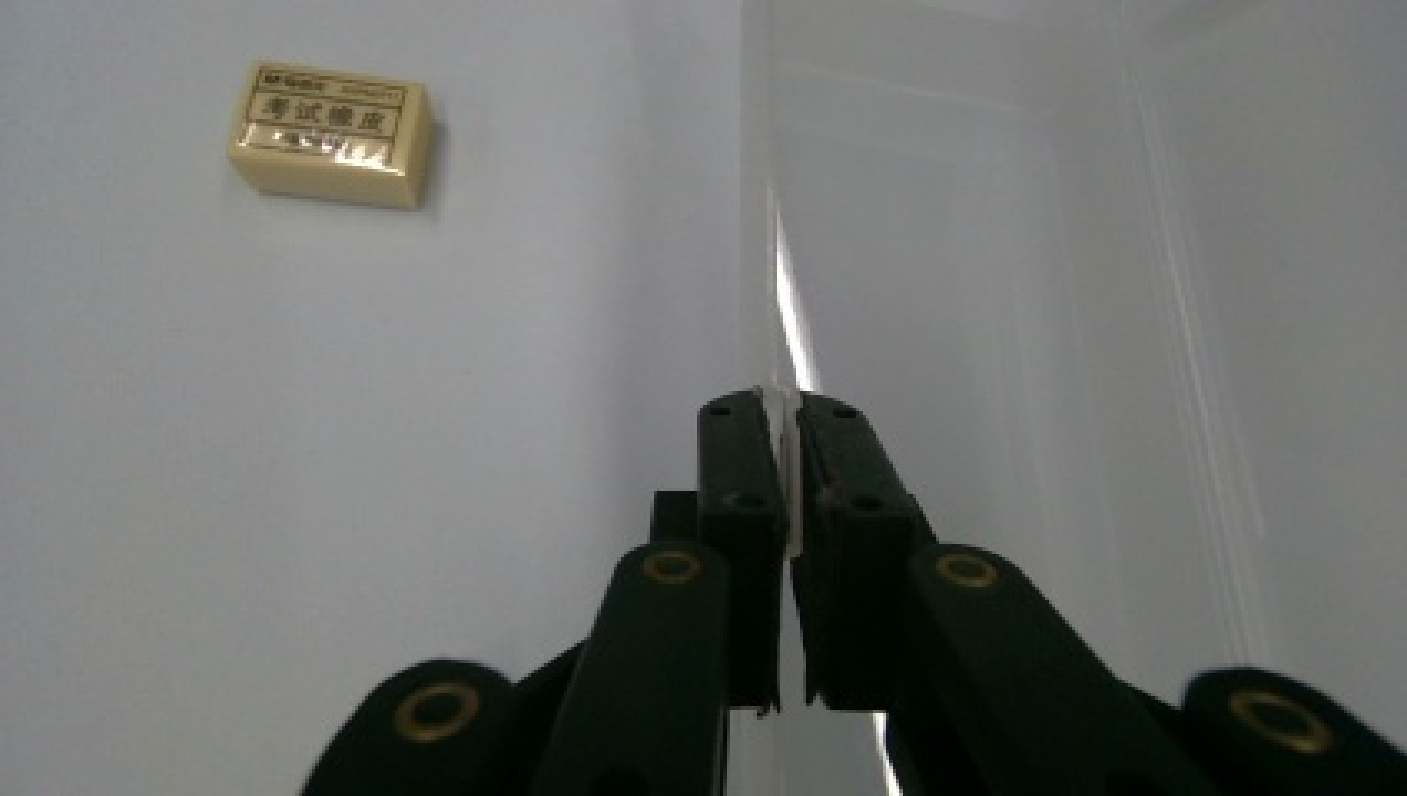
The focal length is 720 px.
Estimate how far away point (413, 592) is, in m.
0.130
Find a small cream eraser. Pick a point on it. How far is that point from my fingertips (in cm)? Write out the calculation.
Where the fingertips would meet: pixel (759, 439), depth: about 11.2 cm
Small cream eraser: pixel (330, 140), depth: about 13.7 cm
Forward = object depth - fingertip depth = 13.7 - 11.2 = 2.5 cm
Right of the fingertips: about -8.0 cm
Down from the fingertips: about -5.6 cm
Distance = sqrt(forward^2 + right^2 + down^2) = sqrt(2.5^2 + (-8.0)^2 + (-5.6)^2) = 10.1 cm
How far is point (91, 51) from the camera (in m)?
0.148
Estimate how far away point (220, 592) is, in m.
0.125
